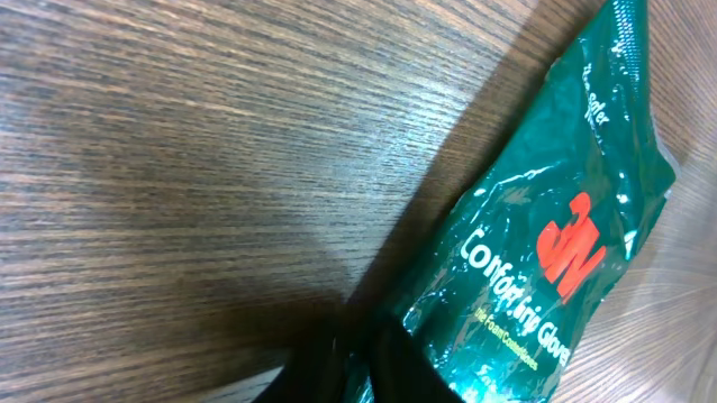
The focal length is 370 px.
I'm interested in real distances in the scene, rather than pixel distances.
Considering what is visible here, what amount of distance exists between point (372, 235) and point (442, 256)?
2.2 cm

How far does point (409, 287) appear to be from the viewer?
104 millimetres

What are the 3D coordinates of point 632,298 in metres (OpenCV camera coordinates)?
(0.197, 0.070, 0.259)

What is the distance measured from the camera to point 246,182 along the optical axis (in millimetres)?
74

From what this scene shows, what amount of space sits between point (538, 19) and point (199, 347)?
13.1cm

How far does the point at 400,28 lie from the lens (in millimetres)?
85

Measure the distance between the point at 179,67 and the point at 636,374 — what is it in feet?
1.479

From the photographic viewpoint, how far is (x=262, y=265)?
0.081 metres

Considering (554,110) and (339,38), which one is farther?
(554,110)

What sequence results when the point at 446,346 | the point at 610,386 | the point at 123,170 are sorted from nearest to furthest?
the point at 123,170
the point at 446,346
the point at 610,386

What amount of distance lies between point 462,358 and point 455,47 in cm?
9.0

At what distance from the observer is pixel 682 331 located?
0.421 meters

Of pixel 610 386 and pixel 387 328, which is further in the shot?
pixel 610 386

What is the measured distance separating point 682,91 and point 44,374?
29.0cm

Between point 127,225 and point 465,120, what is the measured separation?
0.088 metres

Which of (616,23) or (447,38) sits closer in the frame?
(447,38)

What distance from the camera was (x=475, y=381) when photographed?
0.116 m

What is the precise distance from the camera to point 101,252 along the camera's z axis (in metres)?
0.063

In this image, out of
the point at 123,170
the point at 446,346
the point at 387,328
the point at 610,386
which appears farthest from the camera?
the point at 610,386

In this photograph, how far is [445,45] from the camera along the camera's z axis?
9.4 cm

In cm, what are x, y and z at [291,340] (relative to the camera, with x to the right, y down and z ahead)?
(-1.7, 3.5, 9.2)

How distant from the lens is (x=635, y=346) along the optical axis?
0.308 meters

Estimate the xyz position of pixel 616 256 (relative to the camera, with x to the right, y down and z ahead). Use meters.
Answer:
(0.110, 0.024, 0.154)
